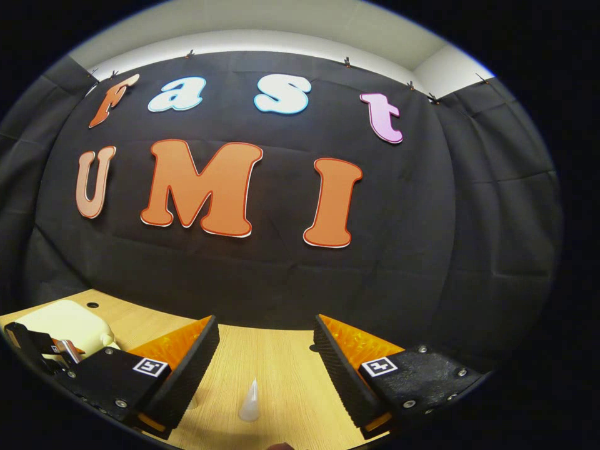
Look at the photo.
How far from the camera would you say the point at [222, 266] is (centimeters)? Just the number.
55.4
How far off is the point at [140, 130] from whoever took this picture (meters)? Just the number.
0.472
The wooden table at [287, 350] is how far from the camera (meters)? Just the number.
0.503
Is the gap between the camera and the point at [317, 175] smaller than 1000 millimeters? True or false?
True.
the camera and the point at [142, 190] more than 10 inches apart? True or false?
True.
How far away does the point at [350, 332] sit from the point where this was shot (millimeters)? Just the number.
110
